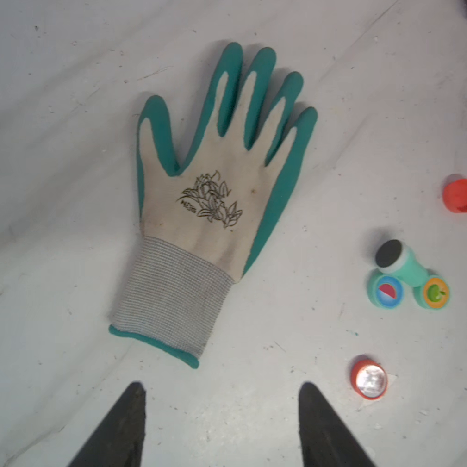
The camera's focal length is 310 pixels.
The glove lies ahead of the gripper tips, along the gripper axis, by 0.16 m.
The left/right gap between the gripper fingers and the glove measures 0.01 m left.
